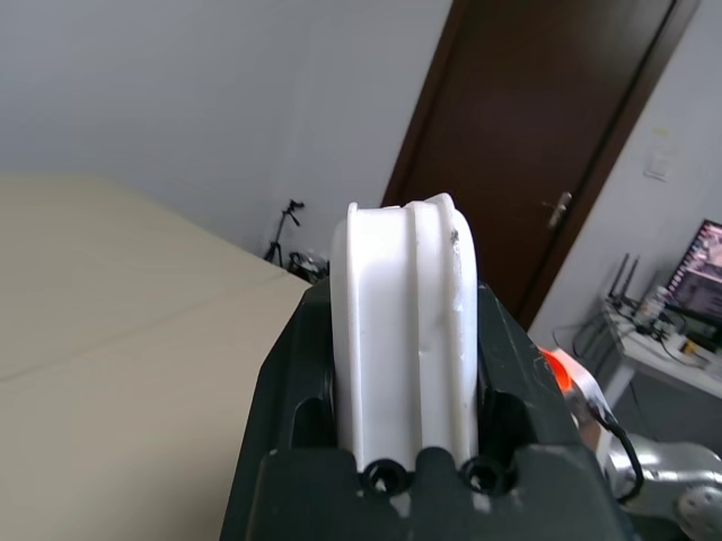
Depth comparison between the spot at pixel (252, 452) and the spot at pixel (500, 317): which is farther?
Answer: the spot at pixel (500, 317)
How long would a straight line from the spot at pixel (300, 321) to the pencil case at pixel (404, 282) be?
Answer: approx. 1.0 inches
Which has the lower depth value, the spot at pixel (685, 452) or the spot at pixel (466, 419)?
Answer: the spot at pixel (466, 419)
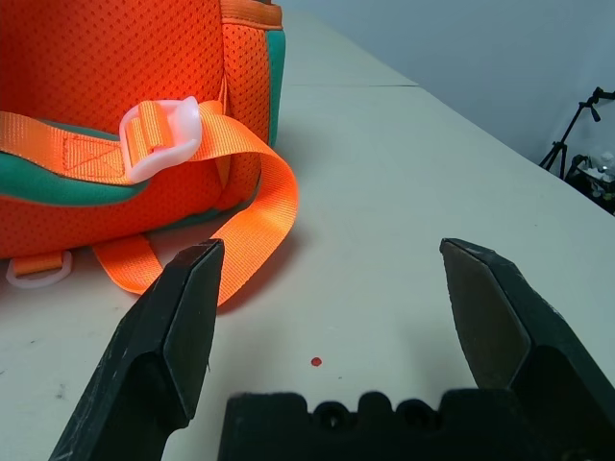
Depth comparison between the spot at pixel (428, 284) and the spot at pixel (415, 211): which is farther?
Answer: the spot at pixel (415, 211)
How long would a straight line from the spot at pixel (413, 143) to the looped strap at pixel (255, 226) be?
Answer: approx. 9.1 inches
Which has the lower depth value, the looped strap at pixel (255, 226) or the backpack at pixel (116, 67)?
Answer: the backpack
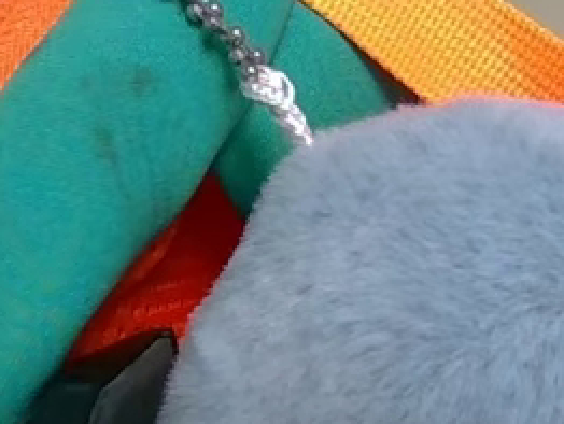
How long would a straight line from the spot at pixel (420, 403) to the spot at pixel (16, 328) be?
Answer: approx. 1.7 inches
